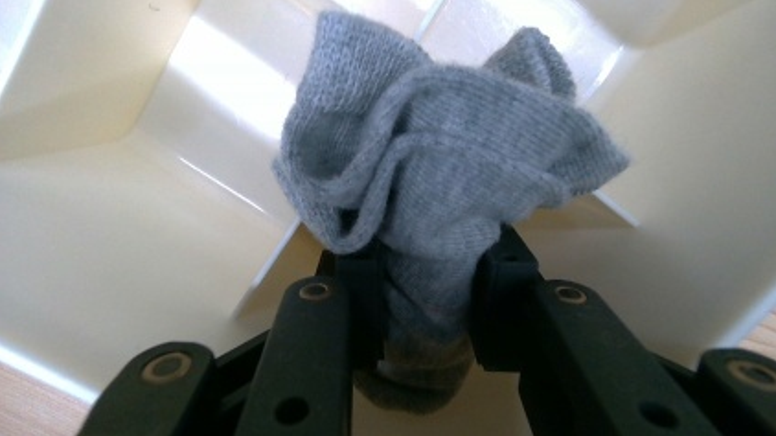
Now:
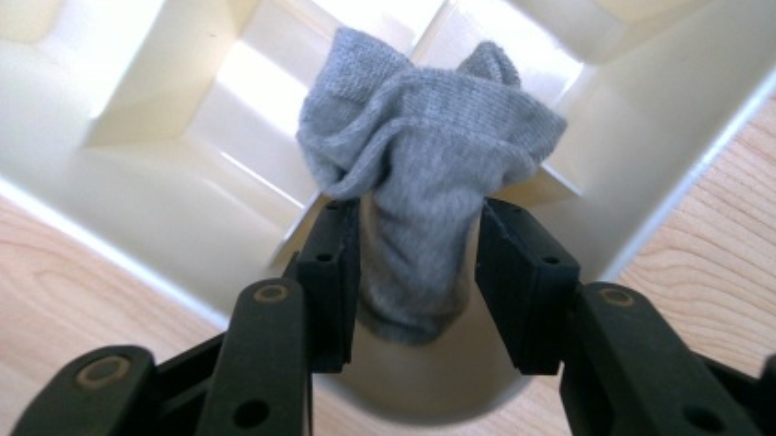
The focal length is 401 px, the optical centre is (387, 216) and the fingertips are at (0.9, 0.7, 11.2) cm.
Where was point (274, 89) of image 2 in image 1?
[244, 77]
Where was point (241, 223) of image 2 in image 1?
[203, 252]
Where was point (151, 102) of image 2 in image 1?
[73, 98]
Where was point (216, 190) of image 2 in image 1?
[171, 210]
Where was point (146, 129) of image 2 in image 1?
[70, 133]
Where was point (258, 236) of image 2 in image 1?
[223, 273]
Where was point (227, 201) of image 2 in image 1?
[186, 224]
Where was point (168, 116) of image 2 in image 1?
[102, 115]
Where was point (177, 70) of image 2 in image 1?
[107, 56]
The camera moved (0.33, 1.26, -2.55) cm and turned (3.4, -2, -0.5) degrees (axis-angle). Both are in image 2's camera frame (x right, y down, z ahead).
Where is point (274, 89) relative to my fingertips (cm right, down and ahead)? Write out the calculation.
Match in image 1: (244, 77)
Lens distortion: small
Corrected for the turn = (244, 77) rotated by (-3.4, 2, 0.5) degrees = (263, 103)
Disparity in y = 103 - 89 = 14 px
Pixels from centre = 103 - 216 = -113 px
Depth = (focal length * move down - pixels from centre * move ahead) / disparity = (401 * 1.26 - (-113) * (-2.55)) / 14 = (505.26 - 288.15) / 14 = 217.11 / 14 = 15.5 cm
Right of the camera = (x - centre x) * depth / focal length = (274 - 387) * 15.5 / 401 = -4.4 cm
Down from the camera = (y - centre y) * depth / focal length = (89 - 216) * 15.5 / 401 = -4.9 cm
Offset = (right, down, depth) - fingertips = (-4.4, -4.9, 15.5) - (0.9, 0.7, 11.2) = (-5.3, -5.6, 4.3) cm
If I closed now, would that point be between the fingertips? no
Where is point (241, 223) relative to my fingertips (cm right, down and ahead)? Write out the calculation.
Match in image 1: (203, 252)
Lens distortion: small
Corrected for the turn = (203, 252) rotated by (-3.4, 2, 0.5) degrees = (218, 274)
Disparity in y = 274 - 223 = 51 px
Pixels from centre = 274 - 216 = 58 px
Depth = (focal length * move down - pixels from centre * move ahead) / disparity = (401 * 1.26 - 58 * (-2.55)) / 51 = (505.26 - (-147.9)) / 51 = 653.16 / 51 = 12.8 cm
Right of the camera = (x - centre x) * depth / focal length = (241 - 387) * 12.8 / 401 = -4.7 cm
Down from the camera = (y - centre y) * depth / focal length = (223 - 216) * 12.8 / 401 = 0.2 cm
Offset = (right, down, depth) - fingertips = (-4.7, 0.2, 12.8) - (0.9, 0.7, 11.2) = (-5.6, -0.5, 1.6) cm
If I closed now, would that point be between the fingertips? no
